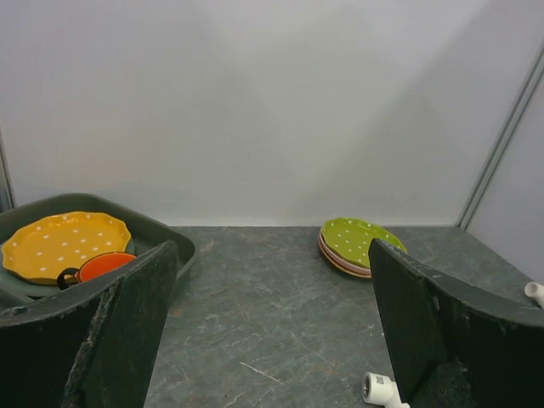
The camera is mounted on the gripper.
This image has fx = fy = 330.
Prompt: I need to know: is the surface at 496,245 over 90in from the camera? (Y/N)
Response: N

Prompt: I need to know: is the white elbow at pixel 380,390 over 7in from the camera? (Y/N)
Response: Y

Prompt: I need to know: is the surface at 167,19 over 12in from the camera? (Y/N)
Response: Y

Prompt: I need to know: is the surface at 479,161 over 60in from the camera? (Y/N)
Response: N

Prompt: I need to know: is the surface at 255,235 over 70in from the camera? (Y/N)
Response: N

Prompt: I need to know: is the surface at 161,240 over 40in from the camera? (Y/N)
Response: N

